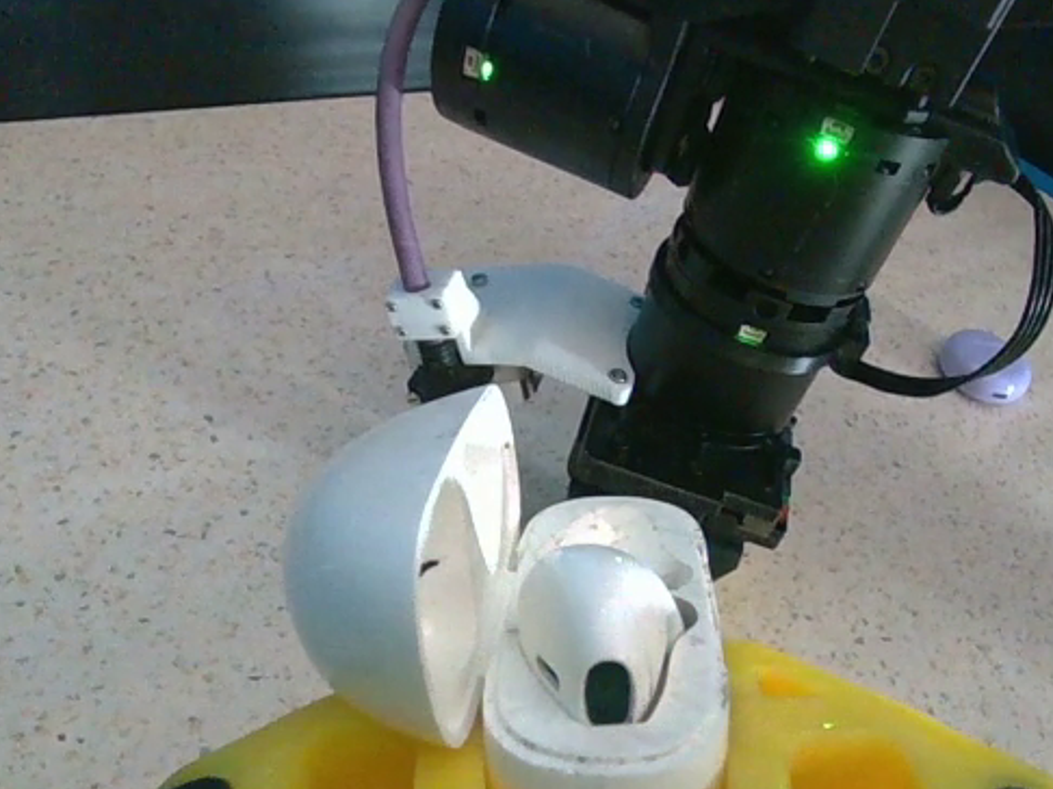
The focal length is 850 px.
Ignore everything else; how wide is the white earbud? Reply in plain English.
Answer: It's about 1.3 centimetres across.
Please report the distance between the lens and the lid. Reply in plain English.
Answer: I'd say 6.2 centimetres.
